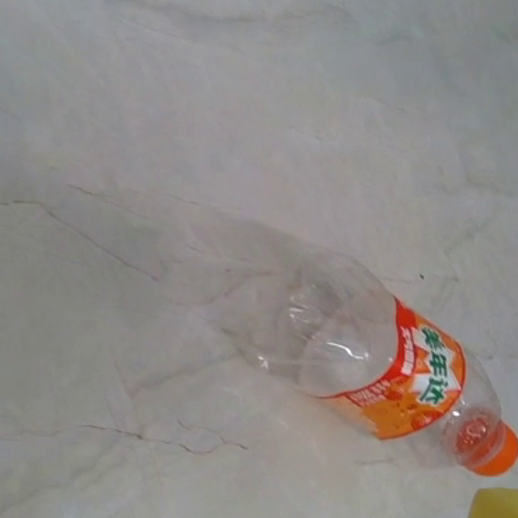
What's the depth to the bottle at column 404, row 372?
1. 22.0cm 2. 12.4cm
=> 1. 22.0cm
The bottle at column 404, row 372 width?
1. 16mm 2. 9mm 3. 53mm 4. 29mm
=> 3. 53mm
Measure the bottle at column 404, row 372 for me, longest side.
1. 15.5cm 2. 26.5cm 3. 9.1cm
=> 1. 15.5cm
